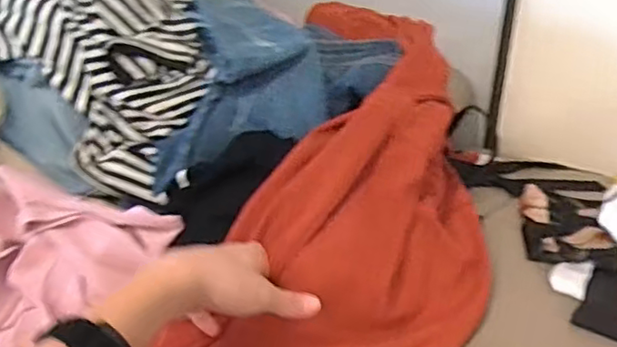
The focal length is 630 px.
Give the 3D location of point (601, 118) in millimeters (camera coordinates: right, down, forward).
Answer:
(467, -88, 1068)

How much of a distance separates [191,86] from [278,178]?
0.207m

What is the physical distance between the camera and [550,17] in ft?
3.469

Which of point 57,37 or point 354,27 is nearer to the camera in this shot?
point 57,37

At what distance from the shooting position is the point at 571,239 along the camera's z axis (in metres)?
0.786

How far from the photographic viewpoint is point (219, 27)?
81.2cm

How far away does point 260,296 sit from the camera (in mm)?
476

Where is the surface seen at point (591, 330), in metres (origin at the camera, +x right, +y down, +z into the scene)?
(0.285, 0.159, 0.671)

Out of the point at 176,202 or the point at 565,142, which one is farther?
the point at 565,142

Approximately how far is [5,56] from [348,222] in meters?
0.504

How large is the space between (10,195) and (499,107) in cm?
81.6

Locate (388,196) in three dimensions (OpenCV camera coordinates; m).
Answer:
(0.081, 0.024, 0.658)

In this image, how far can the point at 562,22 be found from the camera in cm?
105.2

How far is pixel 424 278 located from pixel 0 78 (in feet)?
2.001

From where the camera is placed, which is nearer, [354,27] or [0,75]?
[0,75]

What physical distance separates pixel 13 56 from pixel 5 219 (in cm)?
26.2

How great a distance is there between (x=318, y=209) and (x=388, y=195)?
0.241ft

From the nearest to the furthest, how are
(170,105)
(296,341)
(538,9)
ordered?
(296,341) < (170,105) < (538,9)

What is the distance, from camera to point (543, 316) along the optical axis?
684mm

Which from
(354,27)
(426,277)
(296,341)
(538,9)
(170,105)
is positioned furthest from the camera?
(538,9)

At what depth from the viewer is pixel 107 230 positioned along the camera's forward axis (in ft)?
2.052

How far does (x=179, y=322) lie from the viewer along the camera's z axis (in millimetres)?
547

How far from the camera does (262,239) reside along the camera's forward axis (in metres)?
0.626
